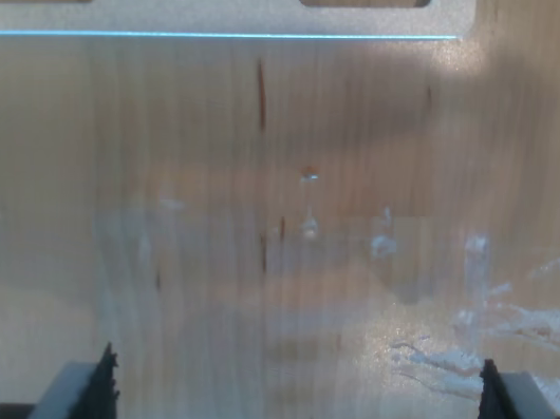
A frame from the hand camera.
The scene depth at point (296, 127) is 16.4 cm.
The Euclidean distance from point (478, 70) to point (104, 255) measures 10.7 cm.
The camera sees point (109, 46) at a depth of 15.8 cm.
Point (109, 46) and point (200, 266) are 6.0 cm apart.
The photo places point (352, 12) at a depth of 15.3 cm.
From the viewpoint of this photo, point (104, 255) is 17.1 cm away.
